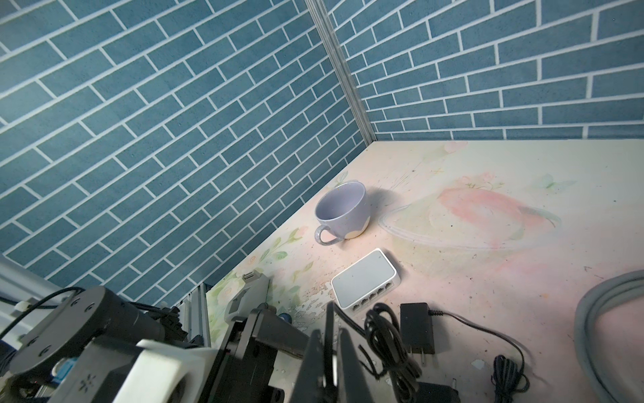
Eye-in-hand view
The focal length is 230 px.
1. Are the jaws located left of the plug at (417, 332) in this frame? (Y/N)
Y.
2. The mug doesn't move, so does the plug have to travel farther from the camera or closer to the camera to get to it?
Farther.
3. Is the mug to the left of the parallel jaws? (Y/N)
N.
